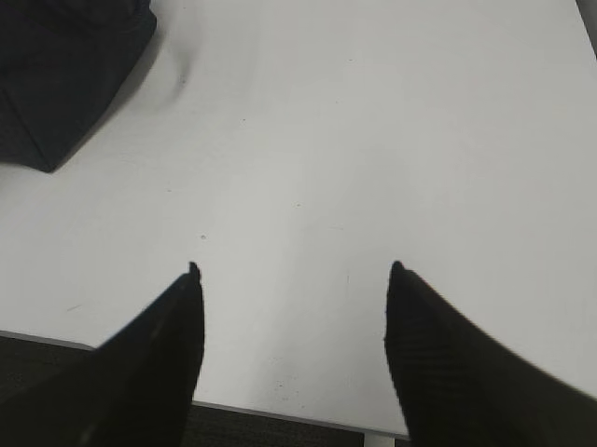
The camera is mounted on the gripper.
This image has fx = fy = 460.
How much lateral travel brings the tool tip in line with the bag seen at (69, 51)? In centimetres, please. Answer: Left 18.3 centimetres.
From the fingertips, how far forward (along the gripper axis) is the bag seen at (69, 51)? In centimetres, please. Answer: 30.9 centimetres.
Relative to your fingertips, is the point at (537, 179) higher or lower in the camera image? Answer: Higher.
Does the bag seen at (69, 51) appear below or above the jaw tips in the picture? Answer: Above.
